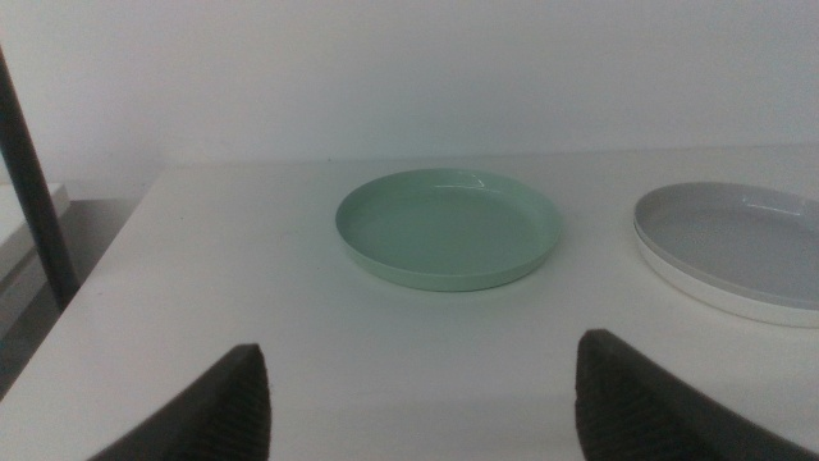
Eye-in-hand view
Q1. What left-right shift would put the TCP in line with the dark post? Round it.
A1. Left: 27 cm

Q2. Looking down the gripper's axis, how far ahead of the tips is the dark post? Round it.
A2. 29 cm

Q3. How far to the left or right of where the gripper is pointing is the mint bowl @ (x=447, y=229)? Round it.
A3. Right: 3 cm

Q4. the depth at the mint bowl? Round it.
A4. 49 cm

